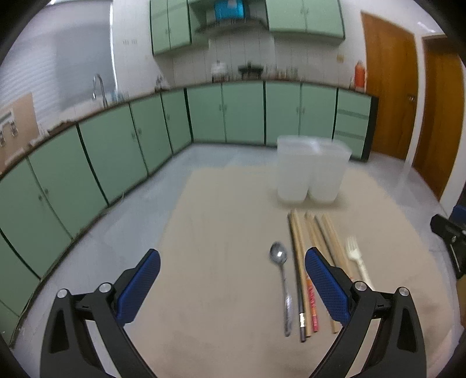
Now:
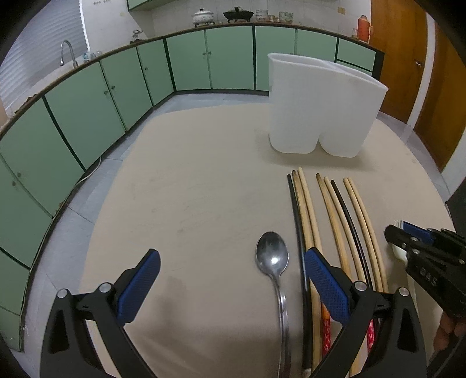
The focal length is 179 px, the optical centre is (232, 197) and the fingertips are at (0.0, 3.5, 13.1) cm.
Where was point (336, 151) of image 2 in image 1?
[319, 199]
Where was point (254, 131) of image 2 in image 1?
[265, 187]
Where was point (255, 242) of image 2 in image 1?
[269, 247]
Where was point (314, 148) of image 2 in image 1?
[305, 197]
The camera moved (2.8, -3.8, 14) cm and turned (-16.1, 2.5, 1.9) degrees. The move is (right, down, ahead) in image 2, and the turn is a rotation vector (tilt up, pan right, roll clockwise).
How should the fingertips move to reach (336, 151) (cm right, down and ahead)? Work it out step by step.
Match in image 1: (319, 199)
Lens distortion: too large to triangulate
Depth ≈ 21.6 cm
Right of the camera ≈ 14.7 cm
Down from the camera ≈ -6.6 cm
Offset = (right, down, depth) − fingertips = (14.7, -6.6, 21.6) − (0.0, 3.5, 13.1) = (14.7, -10.1, 8.5) cm
Between the fingers? no
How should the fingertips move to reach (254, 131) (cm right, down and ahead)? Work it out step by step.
Match in image 1: (265, 187)
Lens distortion: small
Without the rotation = (265, 187) rotated by (16.1, -2.5, -1.9) degrees = (257, 134)
Disparity in x = 257 − 254 = 3 px, too small to triangulate
Depth ≈ 26.0 cm
Right of the camera ≈ 3.3 cm
Down from the camera ≈ -10.3 cm
Offset = (right, down, depth) − fingertips = (3.3, -10.3, 26.0) − (0.0, 3.5, 13.1) = (3.3, -13.8, 12.9) cm
Between the fingers? no
